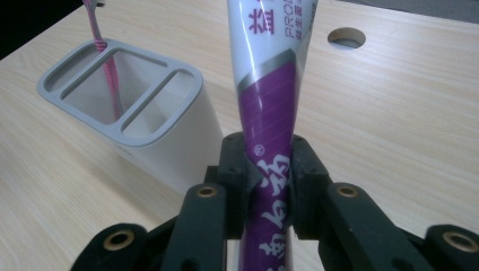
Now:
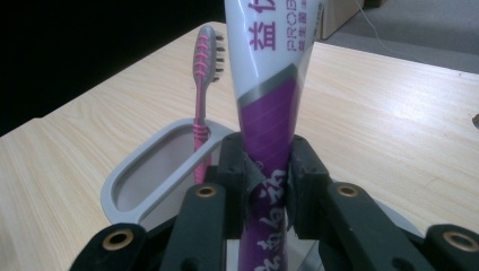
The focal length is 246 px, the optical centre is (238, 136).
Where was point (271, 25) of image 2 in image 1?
moved
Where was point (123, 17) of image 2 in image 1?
out of view
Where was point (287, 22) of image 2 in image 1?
moved
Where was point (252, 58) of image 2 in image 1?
moved
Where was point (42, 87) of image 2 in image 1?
out of view
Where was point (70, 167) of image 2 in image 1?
[25, 107]
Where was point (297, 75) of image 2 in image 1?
moved
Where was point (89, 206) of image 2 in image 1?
[48, 130]
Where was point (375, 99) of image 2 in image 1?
hidden
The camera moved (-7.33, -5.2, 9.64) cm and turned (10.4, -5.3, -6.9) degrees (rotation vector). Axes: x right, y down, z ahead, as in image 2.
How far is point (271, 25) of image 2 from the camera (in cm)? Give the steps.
Match in image 1: it moved, so can't triangulate
Estimated depth ≈ 7.6 cm
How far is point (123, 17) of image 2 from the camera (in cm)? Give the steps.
Match in image 1: out of view, so can't triangulate
Estimated depth ≈ 58.0 cm
